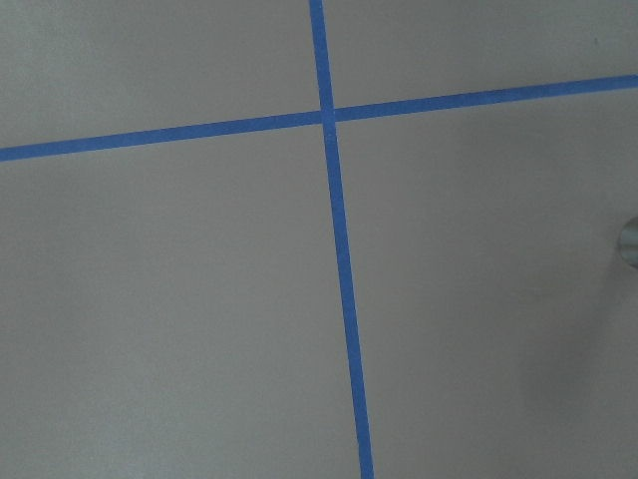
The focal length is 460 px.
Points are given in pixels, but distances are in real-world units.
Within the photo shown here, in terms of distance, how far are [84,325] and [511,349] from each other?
332 mm

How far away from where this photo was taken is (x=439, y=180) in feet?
1.15

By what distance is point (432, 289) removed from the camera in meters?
0.35

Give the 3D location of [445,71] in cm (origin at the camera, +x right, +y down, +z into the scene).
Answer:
(9.4, -12.8, 34.8)

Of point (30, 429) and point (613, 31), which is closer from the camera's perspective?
point (613, 31)

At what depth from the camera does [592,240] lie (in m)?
0.35

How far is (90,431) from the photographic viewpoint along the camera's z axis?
366 millimetres

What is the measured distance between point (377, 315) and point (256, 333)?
0.09 metres

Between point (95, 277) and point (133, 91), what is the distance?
0.481 ft

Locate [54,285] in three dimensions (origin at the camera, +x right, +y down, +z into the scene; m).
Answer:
(-0.207, 0.034, 0.361)

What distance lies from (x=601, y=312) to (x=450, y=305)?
11.6 cm

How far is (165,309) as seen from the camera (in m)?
0.36

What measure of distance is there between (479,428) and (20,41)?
18.25 inches

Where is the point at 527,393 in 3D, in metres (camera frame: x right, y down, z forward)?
(0.161, 0.117, 0.357)

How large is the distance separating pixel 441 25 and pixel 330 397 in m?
0.29

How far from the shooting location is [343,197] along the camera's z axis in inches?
13.92

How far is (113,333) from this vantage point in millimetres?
362

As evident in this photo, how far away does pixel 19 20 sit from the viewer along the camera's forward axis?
1.158ft

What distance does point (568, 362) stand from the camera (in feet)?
1.17
